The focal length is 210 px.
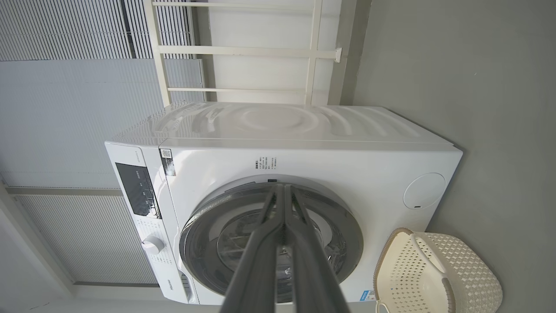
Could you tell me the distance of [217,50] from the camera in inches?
39.44

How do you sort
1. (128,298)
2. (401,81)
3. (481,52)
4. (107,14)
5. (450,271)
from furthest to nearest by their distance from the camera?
(128,298) > (107,14) > (401,81) > (481,52) > (450,271)

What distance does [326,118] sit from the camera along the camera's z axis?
23.91 inches

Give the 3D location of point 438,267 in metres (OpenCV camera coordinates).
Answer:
(0.297, 0.204, 0.377)

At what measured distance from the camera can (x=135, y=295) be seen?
182.8 centimetres

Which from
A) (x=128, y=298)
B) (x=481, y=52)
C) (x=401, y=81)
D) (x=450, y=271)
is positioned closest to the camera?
(x=450, y=271)

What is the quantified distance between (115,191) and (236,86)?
44.32 inches

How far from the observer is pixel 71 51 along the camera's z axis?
106.2 cm

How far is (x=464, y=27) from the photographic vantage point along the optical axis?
0.460 meters

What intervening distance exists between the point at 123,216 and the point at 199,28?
1391 mm

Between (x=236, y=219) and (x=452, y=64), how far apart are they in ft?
2.101

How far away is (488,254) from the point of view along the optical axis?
0.400 metres

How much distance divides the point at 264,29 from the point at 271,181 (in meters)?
0.894

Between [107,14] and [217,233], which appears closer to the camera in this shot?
[217,233]

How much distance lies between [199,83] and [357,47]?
2.658 ft

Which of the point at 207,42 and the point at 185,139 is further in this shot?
the point at 207,42

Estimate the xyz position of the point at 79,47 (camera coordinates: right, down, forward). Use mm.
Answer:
(-1044, -575, 1055)

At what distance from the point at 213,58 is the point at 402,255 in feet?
3.721

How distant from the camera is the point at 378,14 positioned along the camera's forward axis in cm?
85.4

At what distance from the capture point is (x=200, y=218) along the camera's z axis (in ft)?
1.486

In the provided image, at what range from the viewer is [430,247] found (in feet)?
1.351

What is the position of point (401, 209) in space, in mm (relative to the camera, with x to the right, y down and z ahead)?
(299, 129, 506)

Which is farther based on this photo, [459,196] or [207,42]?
[207,42]
